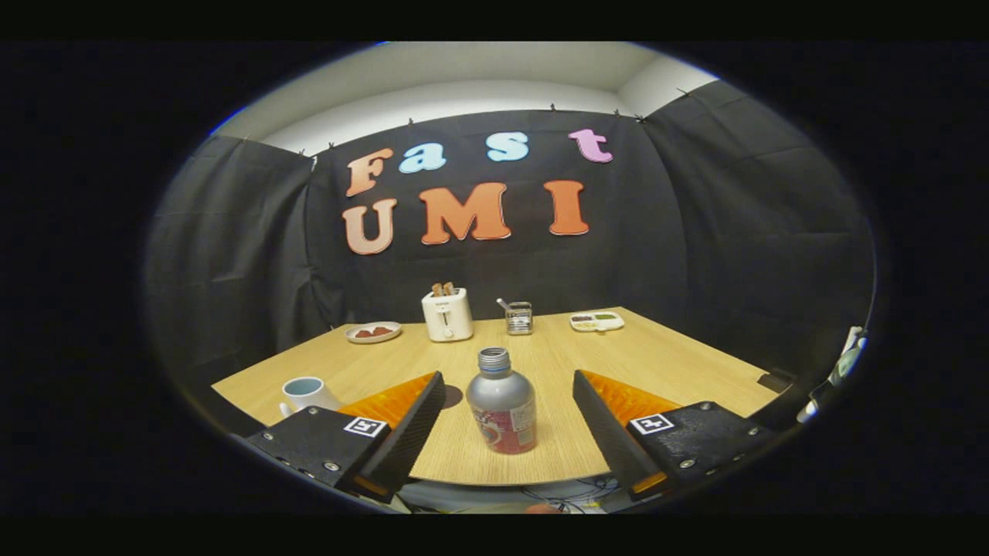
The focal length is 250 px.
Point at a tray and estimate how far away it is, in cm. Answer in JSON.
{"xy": [596, 321], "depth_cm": 70.5}
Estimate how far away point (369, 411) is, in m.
0.088
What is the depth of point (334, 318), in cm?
101.6
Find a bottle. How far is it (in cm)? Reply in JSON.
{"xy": [502, 401], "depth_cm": 21.6}
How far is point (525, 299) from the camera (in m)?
0.960
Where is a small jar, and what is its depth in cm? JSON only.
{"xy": [518, 316], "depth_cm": 71.4}
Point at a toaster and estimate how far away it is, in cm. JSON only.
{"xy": [448, 314], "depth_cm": 69.1}
